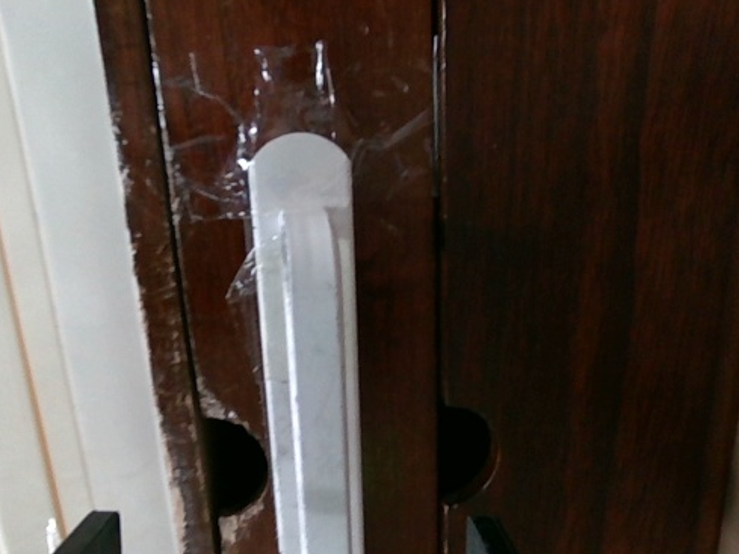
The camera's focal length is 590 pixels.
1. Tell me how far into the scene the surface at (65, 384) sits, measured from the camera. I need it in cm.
Approximately 18.8 centimeters.
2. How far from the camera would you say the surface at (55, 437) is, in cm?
Approximately 19.2 centimeters.
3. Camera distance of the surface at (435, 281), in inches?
Approximately 7.5 inches.
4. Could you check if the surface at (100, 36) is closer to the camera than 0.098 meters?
No.
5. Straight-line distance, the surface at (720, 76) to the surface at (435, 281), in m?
Approximately 0.106 meters.
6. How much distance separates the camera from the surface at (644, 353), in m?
Approximately 0.208 meters.
